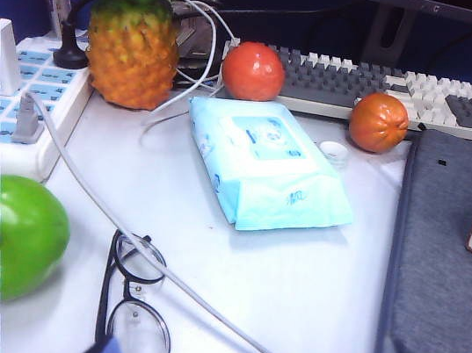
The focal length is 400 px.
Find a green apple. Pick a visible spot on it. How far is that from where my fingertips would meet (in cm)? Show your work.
Where the fingertips would meet: pixel (249, 340), depth ≈ 9.5 cm
Green apple: pixel (27, 234), depth ≈ 24.1 cm
Ahead = object depth − fingertip depth = 24.1 − 9.5 = 14.6 cm
Right of the fingertips ≈ -14.8 cm
Down from the fingertips ≈ -0.6 cm
Total distance = √(ahead² + right² + down²) = √(14.6² + (-14.8)² + (-0.6)²) = 20.8 cm
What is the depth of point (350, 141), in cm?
54.3
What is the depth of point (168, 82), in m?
0.490
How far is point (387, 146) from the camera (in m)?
0.514
